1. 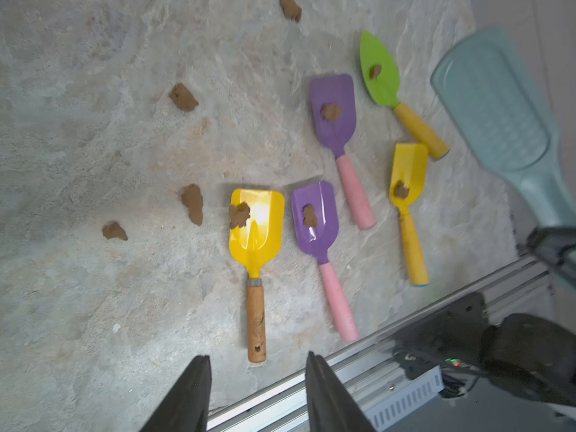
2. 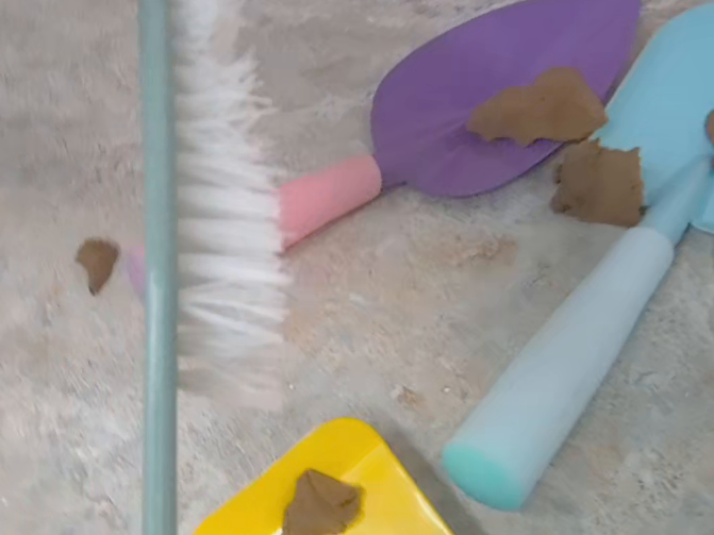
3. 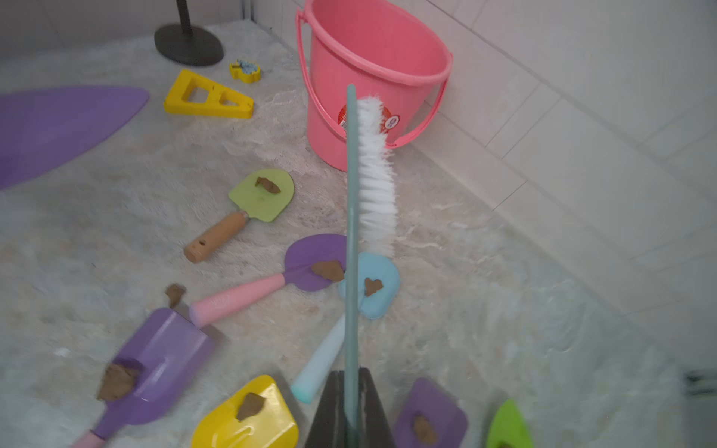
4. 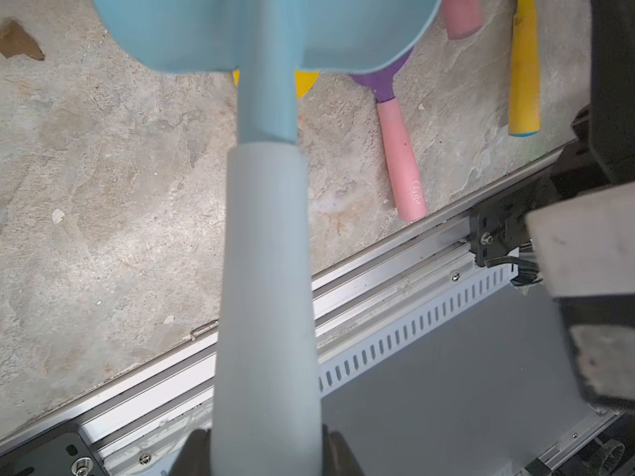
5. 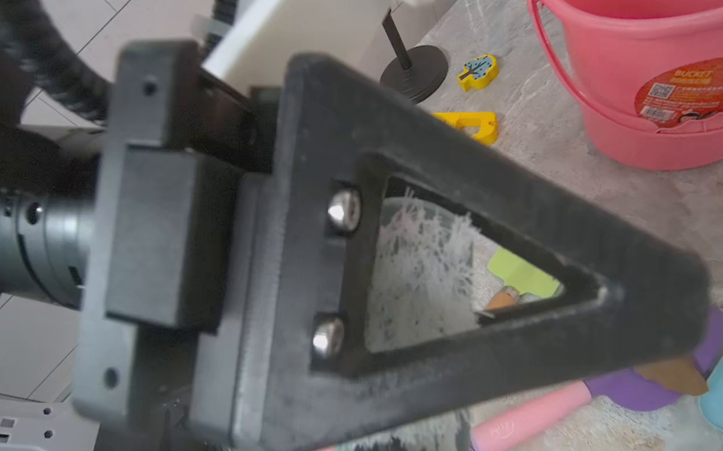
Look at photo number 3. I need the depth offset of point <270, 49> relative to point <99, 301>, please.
Point <270, 49> sits deeper in the scene than point <99, 301>, by 0.323 m.

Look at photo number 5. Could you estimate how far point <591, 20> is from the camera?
Measured from the camera, point <591, 20> is 0.280 m away.

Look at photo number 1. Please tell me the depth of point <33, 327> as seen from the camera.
Seen from the camera, point <33, 327> lies at a depth of 0.202 m.

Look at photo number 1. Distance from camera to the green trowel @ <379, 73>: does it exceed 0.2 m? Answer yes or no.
yes

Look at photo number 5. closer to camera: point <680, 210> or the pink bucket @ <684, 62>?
When point <680, 210> and the pink bucket @ <684, 62> are compared by distance to the camera, the closer is the pink bucket @ <684, 62>.

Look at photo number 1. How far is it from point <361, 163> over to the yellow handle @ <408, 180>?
The distance of point <361, 163> from the yellow handle @ <408, 180> is about 0.081 m.

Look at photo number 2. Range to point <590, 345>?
The distance between the lens and point <590, 345> is 0.249 m.

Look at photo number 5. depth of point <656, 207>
The distance between the camera and point <656, 207> comes out to 0.368 m.

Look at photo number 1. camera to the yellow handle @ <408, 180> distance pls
The yellow handle @ <408, 180> is at a depth of 0.404 m.

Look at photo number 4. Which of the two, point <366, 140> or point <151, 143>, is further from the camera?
Out of point <366, 140> and point <151, 143>, the one further from the camera is point <366, 140>.

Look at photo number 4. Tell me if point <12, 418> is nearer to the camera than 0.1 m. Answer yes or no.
no

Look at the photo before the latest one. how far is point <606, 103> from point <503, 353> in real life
Going straight from point <503, 353> to point <606, 103> covers 0.481 m.

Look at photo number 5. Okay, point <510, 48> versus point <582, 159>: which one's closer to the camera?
Comparing point <510, 48> with point <582, 159>, the nearer to the camera is point <582, 159>.

